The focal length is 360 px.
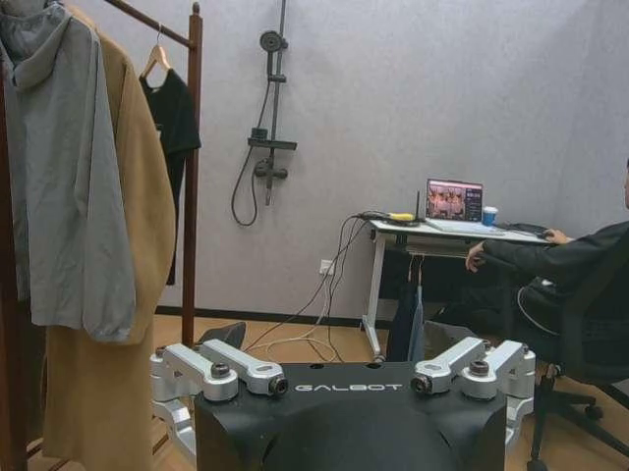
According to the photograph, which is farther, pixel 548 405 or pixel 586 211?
pixel 586 211

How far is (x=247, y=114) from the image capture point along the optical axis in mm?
1903

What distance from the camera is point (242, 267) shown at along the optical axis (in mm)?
2059

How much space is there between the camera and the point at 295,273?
6.847 ft

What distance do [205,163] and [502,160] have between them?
5.522 feet

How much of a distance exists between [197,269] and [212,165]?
600mm

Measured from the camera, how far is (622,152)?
1737 mm

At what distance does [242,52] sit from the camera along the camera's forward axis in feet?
6.048

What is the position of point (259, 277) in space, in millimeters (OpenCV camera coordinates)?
(-276, 258, 2079)

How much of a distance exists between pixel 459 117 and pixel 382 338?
1321mm

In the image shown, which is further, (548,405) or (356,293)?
(356,293)

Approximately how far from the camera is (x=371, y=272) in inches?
83.10

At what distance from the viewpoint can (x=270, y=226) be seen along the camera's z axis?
202.5cm

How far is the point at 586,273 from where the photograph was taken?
3.627 ft

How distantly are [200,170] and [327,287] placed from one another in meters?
0.983

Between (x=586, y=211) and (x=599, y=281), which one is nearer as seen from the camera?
(x=599, y=281)

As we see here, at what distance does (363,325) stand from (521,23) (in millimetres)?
1911

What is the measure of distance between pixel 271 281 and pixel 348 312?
0.502m

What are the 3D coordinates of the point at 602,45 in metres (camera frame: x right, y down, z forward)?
(1.593, -1.014, 1.904)

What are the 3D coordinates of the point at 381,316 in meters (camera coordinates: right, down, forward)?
(0.446, 0.500, 2.132)

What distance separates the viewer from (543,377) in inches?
55.84
